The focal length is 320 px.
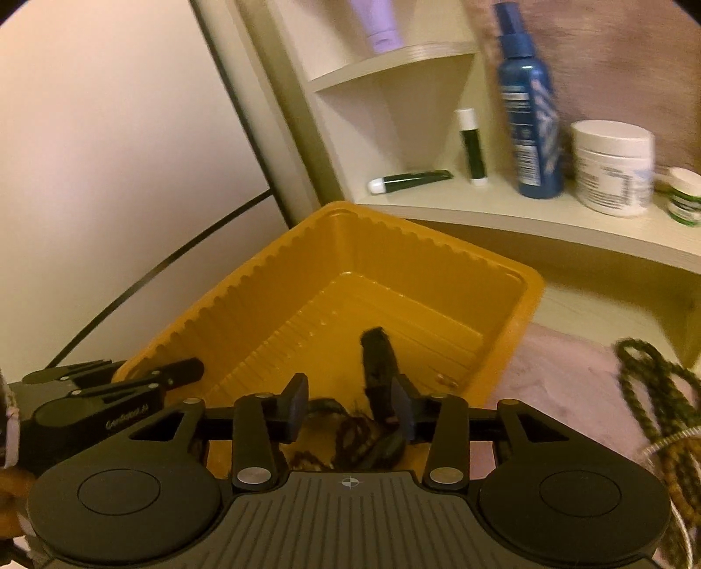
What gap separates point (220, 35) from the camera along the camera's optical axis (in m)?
0.333

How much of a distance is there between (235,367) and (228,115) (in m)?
0.369

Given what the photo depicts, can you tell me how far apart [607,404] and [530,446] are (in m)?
0.182

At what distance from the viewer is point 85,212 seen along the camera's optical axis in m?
0.317

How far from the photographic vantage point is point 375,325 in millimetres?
297

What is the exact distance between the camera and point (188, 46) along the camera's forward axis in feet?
1.071

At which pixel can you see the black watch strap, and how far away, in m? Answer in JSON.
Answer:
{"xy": [376, 359], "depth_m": 0.222}

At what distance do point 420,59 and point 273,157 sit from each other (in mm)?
329

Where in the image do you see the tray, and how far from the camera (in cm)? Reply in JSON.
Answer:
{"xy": [307, 280], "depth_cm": 31.8}

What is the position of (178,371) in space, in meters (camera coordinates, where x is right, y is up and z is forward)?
(-0.133, -0.053, 0.229)

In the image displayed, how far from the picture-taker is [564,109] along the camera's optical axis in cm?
18.3

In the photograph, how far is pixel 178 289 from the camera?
44.0 centimetres

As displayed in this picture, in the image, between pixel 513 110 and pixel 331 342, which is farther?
pixel 331 342

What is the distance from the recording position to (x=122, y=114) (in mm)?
307

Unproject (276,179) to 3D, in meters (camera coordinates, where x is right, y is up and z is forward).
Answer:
(-0.114, 0.196, 0.488)

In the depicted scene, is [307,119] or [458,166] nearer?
[458,166]

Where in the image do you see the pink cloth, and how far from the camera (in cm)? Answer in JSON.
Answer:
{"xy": [560, 385], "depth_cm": 20.0}

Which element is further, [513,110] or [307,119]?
[307,119]

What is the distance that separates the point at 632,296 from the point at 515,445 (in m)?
0.291

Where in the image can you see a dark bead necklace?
(657, 393)

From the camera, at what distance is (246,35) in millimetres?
326
